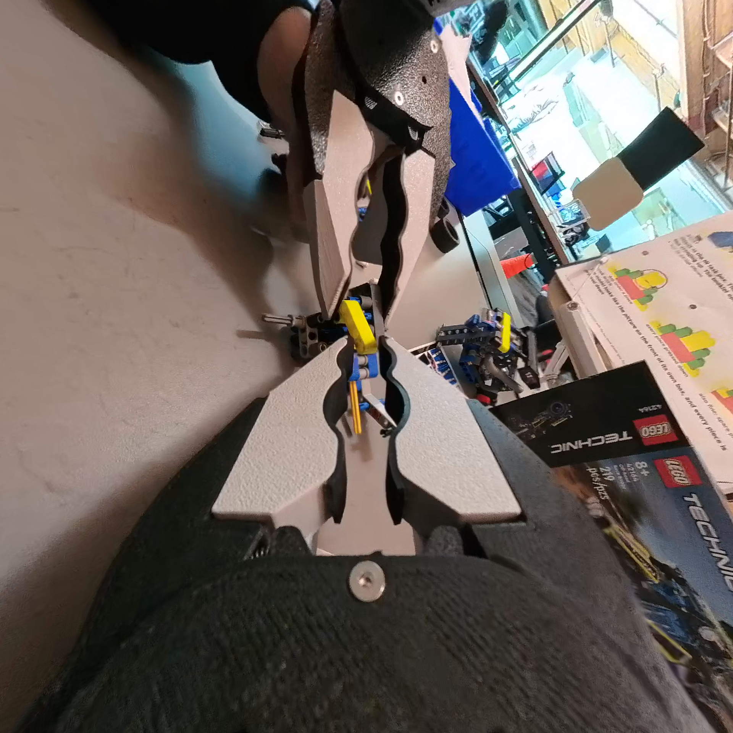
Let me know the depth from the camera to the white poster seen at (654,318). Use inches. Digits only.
13.8
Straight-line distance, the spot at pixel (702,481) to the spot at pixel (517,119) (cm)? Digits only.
544.9
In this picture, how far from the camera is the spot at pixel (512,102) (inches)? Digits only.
154.4
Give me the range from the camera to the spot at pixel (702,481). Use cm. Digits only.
21.2
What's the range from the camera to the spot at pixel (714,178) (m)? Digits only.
4.995
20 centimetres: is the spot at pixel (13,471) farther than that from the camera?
nope
